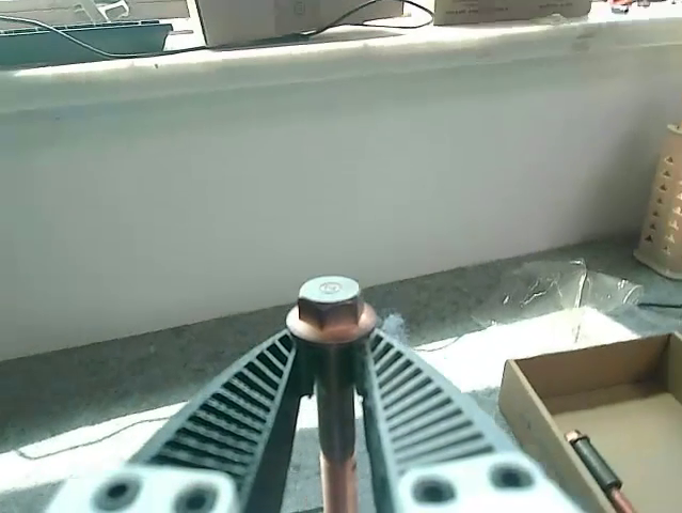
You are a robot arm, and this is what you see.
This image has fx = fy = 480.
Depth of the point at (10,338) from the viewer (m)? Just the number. 0.480
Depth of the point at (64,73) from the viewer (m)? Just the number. 0.372
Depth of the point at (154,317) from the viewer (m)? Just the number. 0.514
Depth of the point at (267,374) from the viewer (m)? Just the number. 0.109
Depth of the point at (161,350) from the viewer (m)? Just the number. 0.493
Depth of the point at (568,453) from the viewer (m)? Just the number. 0.303
